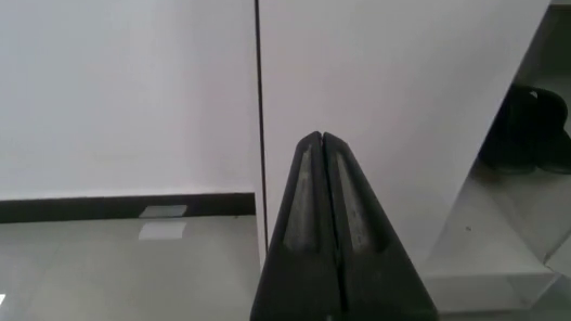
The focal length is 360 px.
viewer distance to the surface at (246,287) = 64 centimeters
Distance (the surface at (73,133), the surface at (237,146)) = 28 centimeters
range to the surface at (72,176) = 68 centimeters
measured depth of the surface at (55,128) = 60 centimeters
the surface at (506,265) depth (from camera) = 54 centimeters
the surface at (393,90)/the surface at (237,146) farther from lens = The surface at (237,146)
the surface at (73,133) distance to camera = 61 centimeters
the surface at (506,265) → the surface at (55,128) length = 77 centimeters
